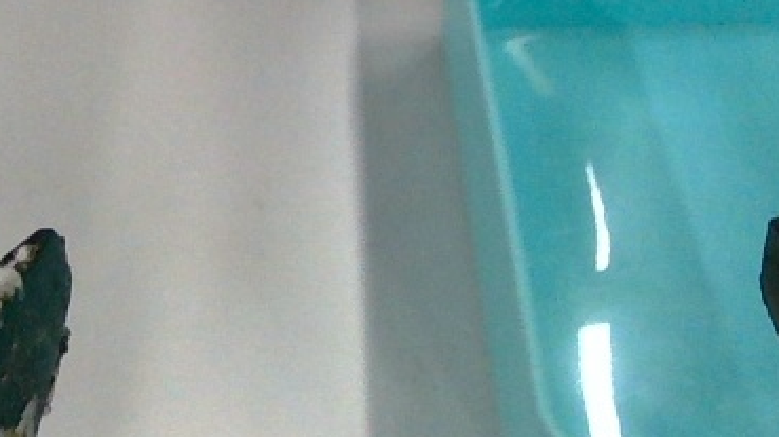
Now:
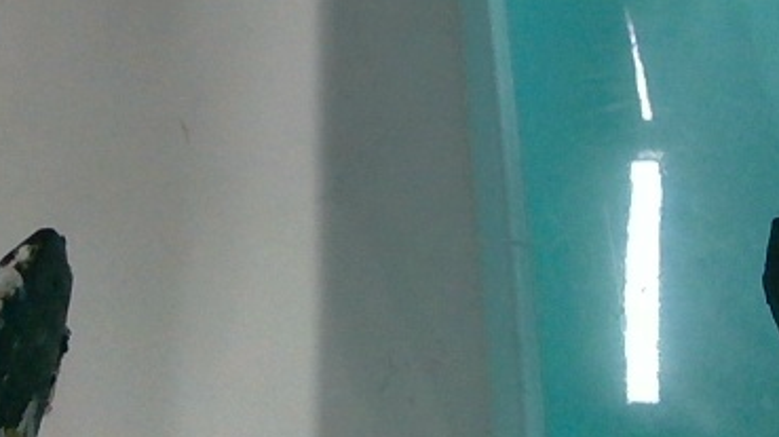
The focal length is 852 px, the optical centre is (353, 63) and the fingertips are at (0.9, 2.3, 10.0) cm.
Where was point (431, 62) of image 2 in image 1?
[438, 156]
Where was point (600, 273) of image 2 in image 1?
[575, 293]
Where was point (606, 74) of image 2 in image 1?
[566, 163]
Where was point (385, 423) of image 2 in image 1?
[417, 402]
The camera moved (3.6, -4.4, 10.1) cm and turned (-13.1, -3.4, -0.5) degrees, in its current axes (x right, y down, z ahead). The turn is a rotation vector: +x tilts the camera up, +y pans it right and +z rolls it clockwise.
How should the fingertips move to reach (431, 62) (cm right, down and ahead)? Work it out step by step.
Same point in image 1: (438, 156)
Lens distortion: small
With the camera's turn undone = (438, 156) rotated by (13.1, 3.4, 0.5) degrees = (490, -39)
Disparity in y = -39 - 62 = -101 px
Pixels from centre = -39 - 63 = -102 px
Depth = (focal length * move down - pixels from centre * move ahead) / disparity = (852 * (-4.4) - (-102) * 10.1) / (-101) = (-3748.8 - (-1030.2)) / (-101) = -2718.6 / (-101) = 26.9 cm
Right of the camera = (x - centre x) * depth / focal length = (431 - 353) * 26.9 / 852 = 2.5 cm
Down from the camera = (y - centre y) * depth / focal length = (62 - 63) * 26.9 / 852 = 0.0 cm
Offset = (right, down, depth) - fingertips = (2.5, 0.0, 26.9) - (0.9, 2.3, 10.0) = (1.6, -2.3, 16.9) cm
Between the fingers? no
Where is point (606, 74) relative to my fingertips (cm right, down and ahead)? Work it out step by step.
Same point in image 1: (566, 163)
Lens distortion: small
With the camera's turn undone = (566, 163) rotated by (13.1, 3.4, 0.5) degrees = (621, -31)
Disparity in y = -31 - 74 = -105 px
Pixels from centre = -31 - 63 = -94 px
Depth = (focal length * move down - pixels from centre * move ahead) / disparity = (852 * (-4.4) - (-94) * 10.1) / (-105) = (-3748.8 - (-949.4)) / (-105) = -2799.4 / (-105) = 26.7 cm
Right of the camera = (x - centre x) * depth / focal length = (606 - 353) * 26.7 / 852 = 7.9 cm
Down from the camera = (y - centre y) * depth / focal length = (74 - 63) * 26.7 / 852 = 0.3 cm
Offset = (right, down, depth) - fingertips = (7.9, 0.3, 26.7) - (0.9, 2.3, 10.0) = (7.0, -2.0, 16.7) cm
Between the fingers? no
